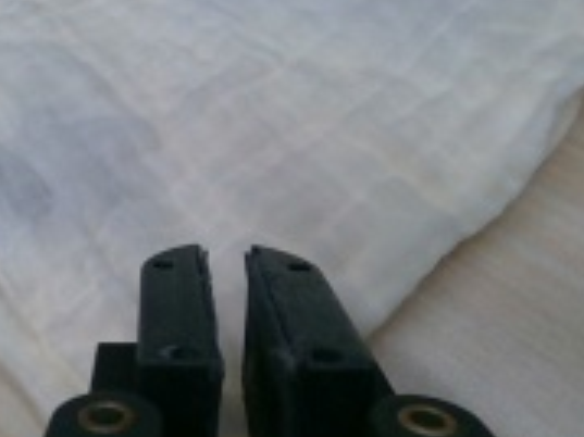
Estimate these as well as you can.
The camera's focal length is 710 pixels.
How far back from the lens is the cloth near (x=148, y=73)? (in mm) 160 mm
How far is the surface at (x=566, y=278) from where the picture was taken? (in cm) 13.8 cm
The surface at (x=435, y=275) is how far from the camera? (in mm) 137 mm
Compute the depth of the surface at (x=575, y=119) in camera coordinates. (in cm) 15.8 cm
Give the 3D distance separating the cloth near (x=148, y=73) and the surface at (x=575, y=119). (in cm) 9.0 cm
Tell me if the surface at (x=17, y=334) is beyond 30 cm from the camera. no
